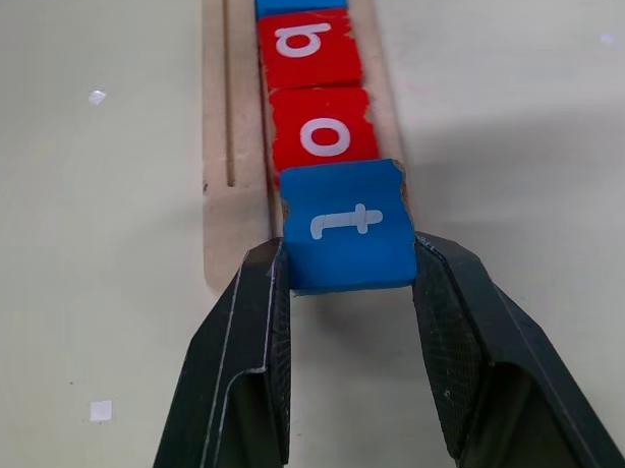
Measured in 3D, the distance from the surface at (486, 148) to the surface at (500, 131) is 9 millimetres.
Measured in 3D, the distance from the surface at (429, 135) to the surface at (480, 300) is 80 millimetres.
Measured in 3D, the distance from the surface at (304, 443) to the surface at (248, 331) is 40 millimetres.
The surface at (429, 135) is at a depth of 133 millimetres.
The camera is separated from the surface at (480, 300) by 67 millimetres.
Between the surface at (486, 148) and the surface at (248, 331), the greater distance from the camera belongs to the surface at (486, 148).
